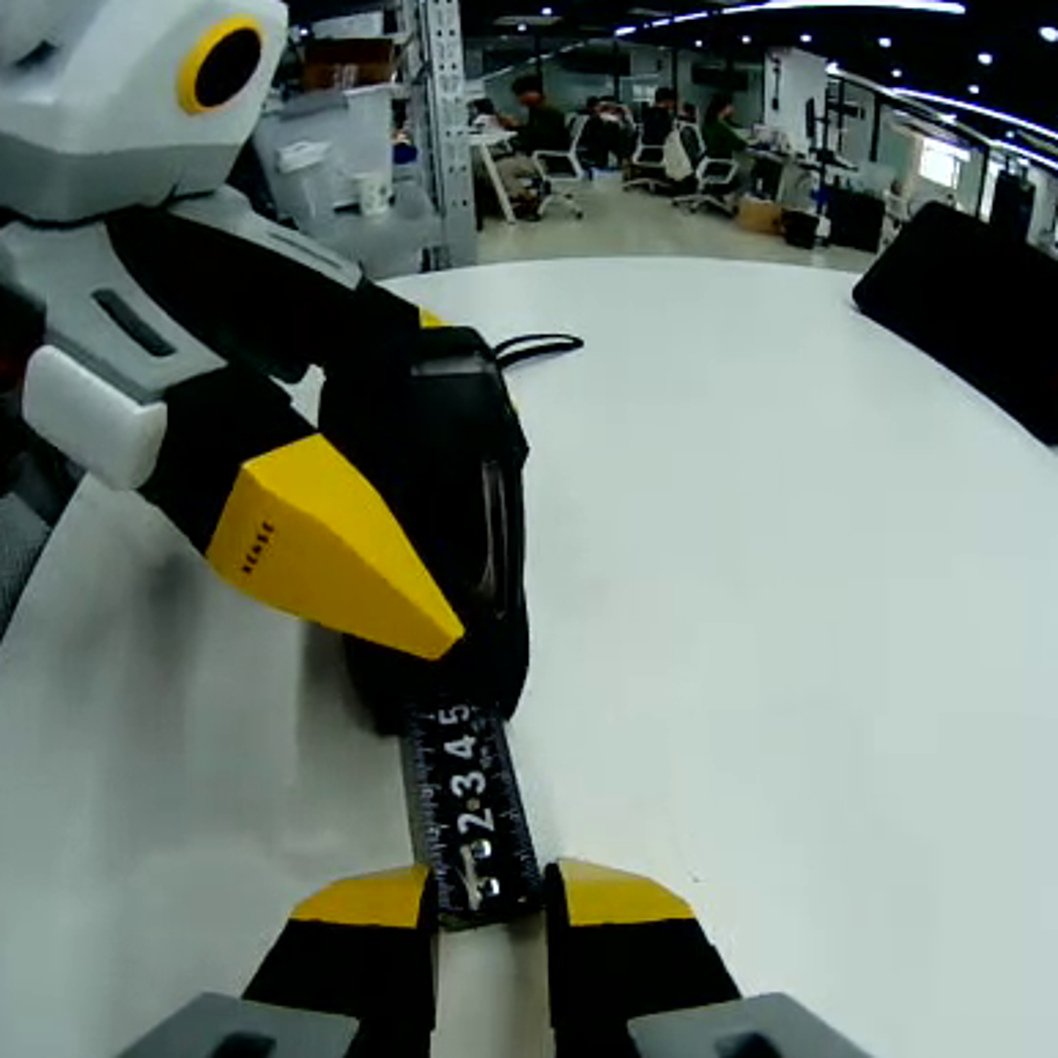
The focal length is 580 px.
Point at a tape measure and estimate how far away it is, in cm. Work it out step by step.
Pixel: (467, 812)
Edges: (411, 827), (520, 799)
Size in the image = sqrt((520 - 411)^2 + (827 - 799)^2) = 113 px
True size: about 2.5 cm
Depth = focal length * true size / size in the image = 580 * 2.5 / 113 = 12.8 cm
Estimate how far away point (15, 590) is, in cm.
22.0
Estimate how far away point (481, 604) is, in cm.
12.5
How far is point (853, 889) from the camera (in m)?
0.109
